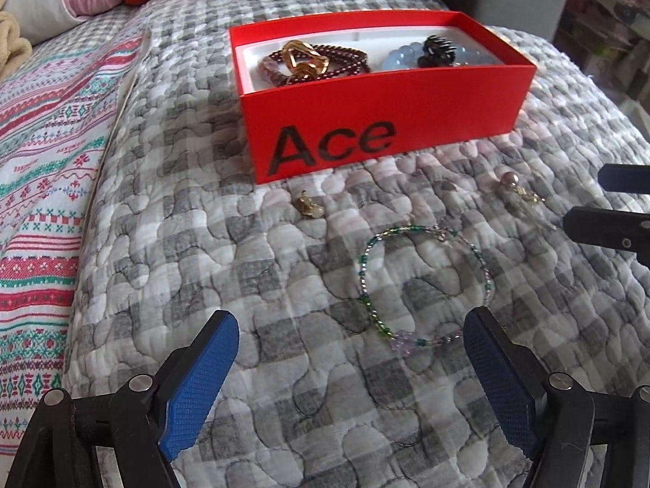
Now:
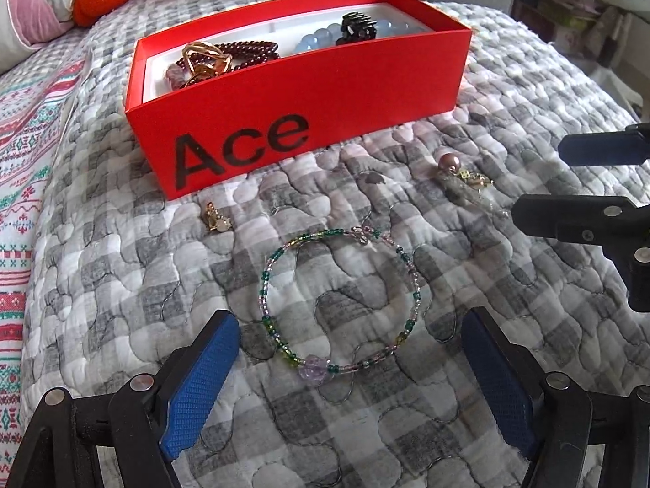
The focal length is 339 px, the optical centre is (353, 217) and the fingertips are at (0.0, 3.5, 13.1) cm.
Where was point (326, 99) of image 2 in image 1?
[414, 112]
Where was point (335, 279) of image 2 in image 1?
[419, 269]
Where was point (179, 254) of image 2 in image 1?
[274, 234]
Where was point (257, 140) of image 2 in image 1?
[350, 140]
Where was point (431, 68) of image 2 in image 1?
[500, 96]
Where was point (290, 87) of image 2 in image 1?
[386, 97]
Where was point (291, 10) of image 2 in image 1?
[374, 23]
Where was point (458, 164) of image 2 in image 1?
[517, 181]
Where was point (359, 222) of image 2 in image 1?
[436, 222]
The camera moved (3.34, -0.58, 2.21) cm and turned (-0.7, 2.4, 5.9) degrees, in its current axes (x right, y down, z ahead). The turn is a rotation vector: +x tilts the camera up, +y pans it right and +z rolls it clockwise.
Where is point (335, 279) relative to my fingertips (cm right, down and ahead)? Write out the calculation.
Match in image 1: (419, 269)
Lens distortion: small
With the camera's turn undone = (419, 269) rotated by (0.7, -2.4, -5.9) degrees = (409, 258)
Shift in x = 409 − 335 = 74 px
Pixels from centre = 409 − 353 = 56 px
Depth = (focal length × move right − pixels from centre × move ahead) ÷ shift = (339 × 3.34 − 56 × 2.21) ÷ 74 = (1132.26 − 123.76) ÷ 74 = 1008.5 ÷ 74 = 13.6 cm
Right of the camera = (x − centre x) × depth ÷ focal length = (335 − 353) × 13.6 ÷ 339 = -0.7 cm
Down from the camera = (y − centre y) × depth ÷ focal length = (279 − 217) × 13.6 ÷ 339 = 2.5 cm
Offset = (right, down, depth) − fingertips = (-0.7, 2.5, 13.6) − (0.0, 3.5, 13.1) = (-0.7, -1.0, 0.5) cm
Between the fingers? maybe
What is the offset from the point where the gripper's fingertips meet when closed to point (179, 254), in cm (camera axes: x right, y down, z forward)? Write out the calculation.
Match in image 1: (274, 234)
Lens distortion: too large to triangulate
Depth by eye ≈ 13.6 cm
Right of the camera ≈ -7.7 cm
Down from the camera ≈ 1.7 cm
Offset = (right, down, depth) − fingertips = (-7.7, 1.7, 13.6) − (0.0, 3.5, 13.1) = (-7.7, -1.8, 0.5) cm
Between the fingers? no
